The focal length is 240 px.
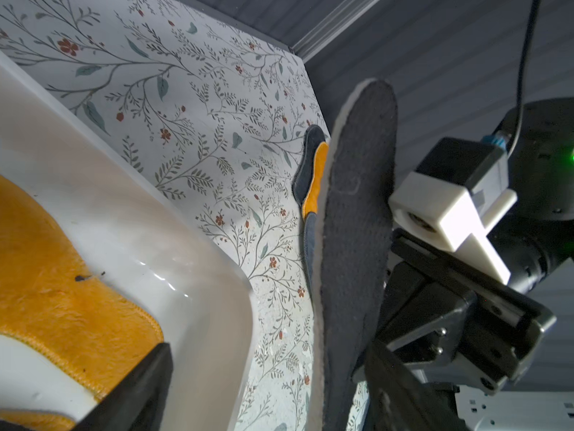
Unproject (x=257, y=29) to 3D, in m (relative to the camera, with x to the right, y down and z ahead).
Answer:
(-0.070, -0.399, 0.558)

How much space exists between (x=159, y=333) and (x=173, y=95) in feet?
0.847

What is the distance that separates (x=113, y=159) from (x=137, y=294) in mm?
113

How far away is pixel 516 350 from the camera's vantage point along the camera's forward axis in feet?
0.500

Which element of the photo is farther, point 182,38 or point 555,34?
point 555,34

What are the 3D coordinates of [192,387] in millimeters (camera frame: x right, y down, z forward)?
(-80, 136, 199)

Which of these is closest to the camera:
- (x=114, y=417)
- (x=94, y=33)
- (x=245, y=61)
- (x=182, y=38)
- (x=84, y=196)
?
(x=114, y=417)

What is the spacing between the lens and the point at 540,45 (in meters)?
0.491

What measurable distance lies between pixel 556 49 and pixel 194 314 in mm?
732

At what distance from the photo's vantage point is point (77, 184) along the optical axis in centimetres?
17.2

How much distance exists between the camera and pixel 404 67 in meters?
0.599

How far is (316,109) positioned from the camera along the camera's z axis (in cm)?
66.1

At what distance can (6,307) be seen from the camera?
134 mm

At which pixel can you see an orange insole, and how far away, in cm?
(14, 262), 14.1 cm

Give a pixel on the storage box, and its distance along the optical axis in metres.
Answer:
(206, 262), 0.210 metres

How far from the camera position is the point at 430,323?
0.489 ft

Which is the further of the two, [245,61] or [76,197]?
[245,61]

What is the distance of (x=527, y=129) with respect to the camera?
0.162m

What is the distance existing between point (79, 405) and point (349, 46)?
783 mm
